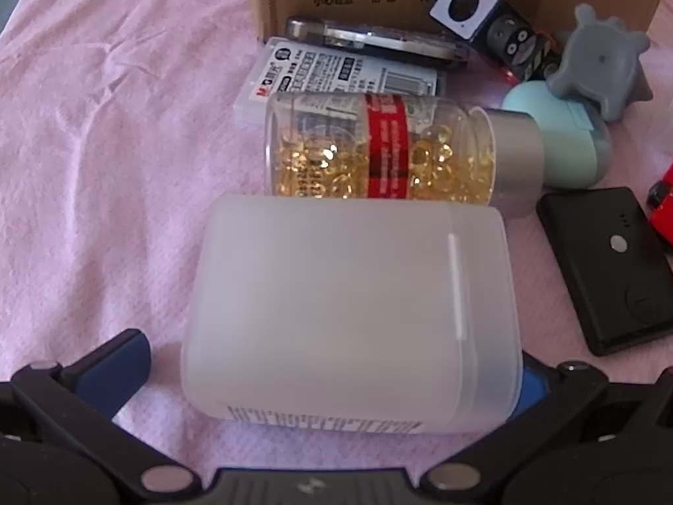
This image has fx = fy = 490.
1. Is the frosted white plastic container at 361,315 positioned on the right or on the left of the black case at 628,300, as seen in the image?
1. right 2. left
2
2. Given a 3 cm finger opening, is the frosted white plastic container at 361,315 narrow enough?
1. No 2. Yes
1
